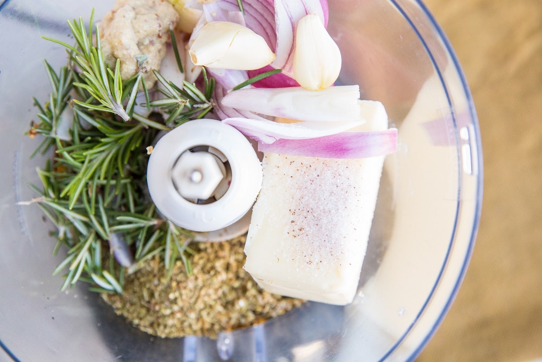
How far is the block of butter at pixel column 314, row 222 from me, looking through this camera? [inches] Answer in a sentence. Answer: The distance between the lens and the block of butter at pixel column 314, row 222 is 8.9 in.
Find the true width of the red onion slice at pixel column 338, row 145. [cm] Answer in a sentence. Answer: The red onion slice at pixel column 338, row 145 has a width of 0.9 cm.
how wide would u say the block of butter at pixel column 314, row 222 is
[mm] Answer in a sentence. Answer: Measured across, the block of butter at pixel column 314, row 222 comes to 46 mm.
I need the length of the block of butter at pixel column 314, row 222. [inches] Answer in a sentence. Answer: At full length, the block of butter at pixel column 314, row 222 measures close to 3.3 in.
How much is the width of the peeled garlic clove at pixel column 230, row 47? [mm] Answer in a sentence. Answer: The peeled garlic clove at pixel column 230, row 47 has a width of 16 mm.
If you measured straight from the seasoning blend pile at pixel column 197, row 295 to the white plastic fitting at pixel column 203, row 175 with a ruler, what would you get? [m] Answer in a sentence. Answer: Going straight from the seasoning blend pile at pixel column 197, row 295 to the white plastic fitting at pixel column 203, row 175 covers 0.075 m.
